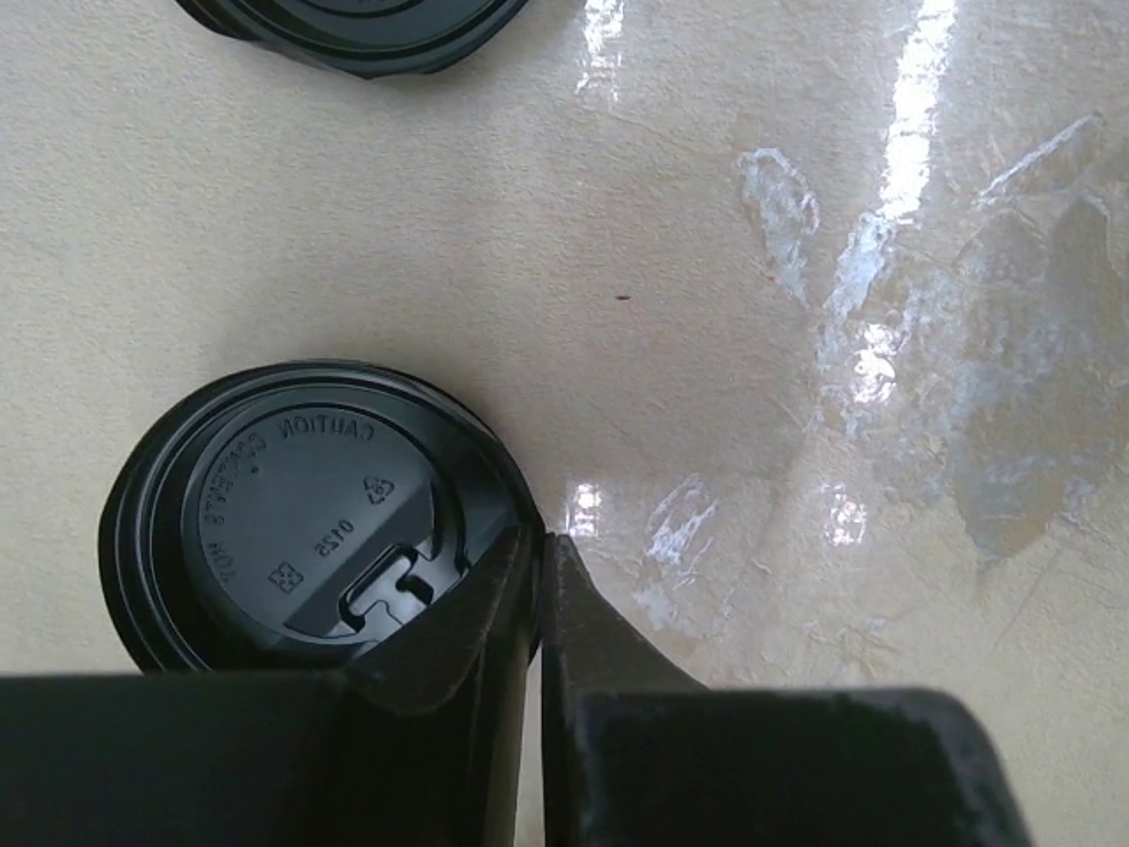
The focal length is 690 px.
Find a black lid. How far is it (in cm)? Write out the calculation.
Location: (295, 512)
Edge pixels: (118, 630), (457, 404)
Size in the image = √((457 − 118)² + (630 − 404)²) = 407 px
Real size ≈ 8.4 cm
Depth = focal length × real size / size in the image = 690 × 8.4 / 407 = 14.2 cm
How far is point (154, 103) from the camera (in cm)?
14.5
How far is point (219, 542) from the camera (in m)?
0.15
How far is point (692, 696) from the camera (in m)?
0.03
